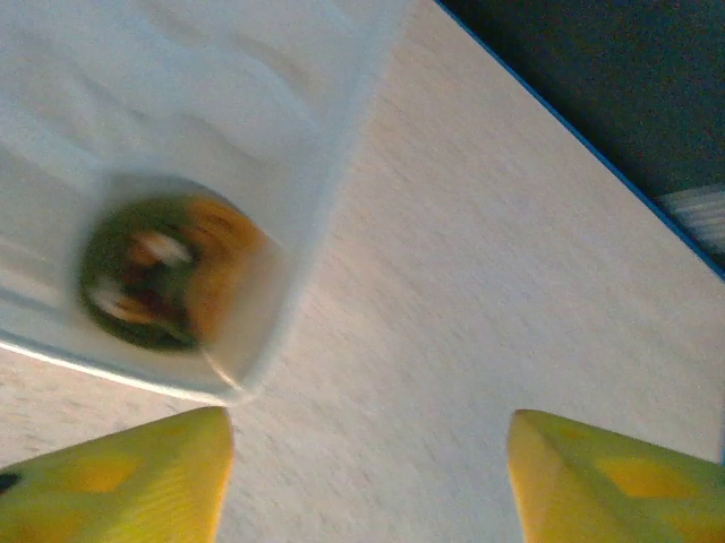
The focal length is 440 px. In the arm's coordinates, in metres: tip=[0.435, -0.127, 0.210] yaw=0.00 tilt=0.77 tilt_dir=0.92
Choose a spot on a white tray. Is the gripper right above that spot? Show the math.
White tray: at (227, 68)
Spot straight below the gripper: (201, 359)
Gap right in the image ≈ 0.006 m
Gap up in the image ≈ 0.190 m
Image right, in the arm's axes = (cos(yaw), sin(yaw)) = (cos(0.00), sin(0.00)) = (1.000, 0.000)
Image up, in the arm's axes = (-sin(yaw), cos(yaw)) = (0.000, 1.000)
Move = gap right × image right + gap up × image up = 0.006 × (1.000, 0.000) + 0.190 × (0.000, 1.000) = (0.006, 0.190) m
New position = tip + move = (0.435, -0.127) + (0.006, 0.190) = (0.441, 0.063) m
Distance to move = √(0.006² + 0.190²) = 0.190 m
Lined up (within 0.02 m)? 0.190 ≥ 0.02, so no
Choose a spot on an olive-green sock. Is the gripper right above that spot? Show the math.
Olive-green sock: at (159, 272)
Spot straight below the gripper: (201, 359)
Gap right in the image ≈ -0.034 m
Gap up in the image ≈ 0.042 m
Image right, in the arm's axes = (cos(yaw), sin(yaw)) = (cos(0.00), sin(0.00)) = (1.000, 0.000)
Image up, in the arm's axes = (-sin(yaw), cos(yaw)) = (0.000, 1.000)
Move = gap right × image right + gap up × image up = -0.034 × (1.000, 0.000) + 0.042 × (0.000, 1.000) = (-0.034, 0.042) m
New position = tip + move = (0.435, -0.127) + (-0.034, 0.042) = (0.401, -0.085) m
Distance to move = √((-0.034)² + 0.042²) = 0.054 m
Lined up (within 0.02 m)? 0.054 ≥ 0.02, so no
